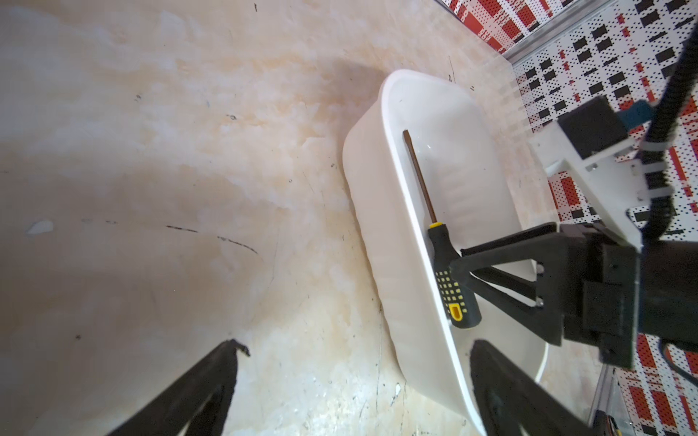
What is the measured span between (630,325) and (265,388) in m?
0.205

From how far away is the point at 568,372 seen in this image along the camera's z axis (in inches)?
16.13

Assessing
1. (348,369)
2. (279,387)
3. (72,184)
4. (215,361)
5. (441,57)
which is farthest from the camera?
(441,57)

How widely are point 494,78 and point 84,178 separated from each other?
65.0 cm

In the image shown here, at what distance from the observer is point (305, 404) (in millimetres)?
145

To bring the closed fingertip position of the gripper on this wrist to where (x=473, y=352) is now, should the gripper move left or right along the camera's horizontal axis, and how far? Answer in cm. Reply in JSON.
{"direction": "right", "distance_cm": 4.6}

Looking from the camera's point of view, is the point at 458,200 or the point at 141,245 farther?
the point at 458,200

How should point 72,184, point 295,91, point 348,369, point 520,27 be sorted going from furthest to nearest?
point 520,27 → point 295,91 → point 348,369 → point 72,184

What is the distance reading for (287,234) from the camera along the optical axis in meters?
0.162

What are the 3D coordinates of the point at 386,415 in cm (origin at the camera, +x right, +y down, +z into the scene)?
(2.4, 13.5, 17.7)

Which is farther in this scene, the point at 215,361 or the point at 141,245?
the point at 141,245

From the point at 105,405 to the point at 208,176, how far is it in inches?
4.07

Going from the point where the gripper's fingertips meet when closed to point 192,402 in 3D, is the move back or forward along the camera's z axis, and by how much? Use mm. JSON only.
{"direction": "back", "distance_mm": 23}

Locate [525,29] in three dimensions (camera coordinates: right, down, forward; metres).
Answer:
(0.431, -0.433, 0.607)

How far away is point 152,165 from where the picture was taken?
125 millimetres

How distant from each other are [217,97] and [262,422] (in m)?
0.177

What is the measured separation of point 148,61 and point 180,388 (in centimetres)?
15.5

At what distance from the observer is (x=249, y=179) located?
15.4 centimetres

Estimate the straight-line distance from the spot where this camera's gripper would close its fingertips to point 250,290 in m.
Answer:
0.075

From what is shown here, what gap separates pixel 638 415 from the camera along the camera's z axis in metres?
0.541

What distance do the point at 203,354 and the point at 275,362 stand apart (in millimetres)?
38

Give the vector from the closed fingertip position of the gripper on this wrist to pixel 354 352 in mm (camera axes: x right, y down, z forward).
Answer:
(2, 39, 78)

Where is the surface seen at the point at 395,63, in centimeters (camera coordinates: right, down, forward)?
(5.1, -17.0, 29.3)

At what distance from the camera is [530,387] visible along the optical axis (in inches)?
2.67

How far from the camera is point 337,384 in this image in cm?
16.0

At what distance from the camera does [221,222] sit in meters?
0.139

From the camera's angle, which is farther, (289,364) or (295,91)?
(295,91)
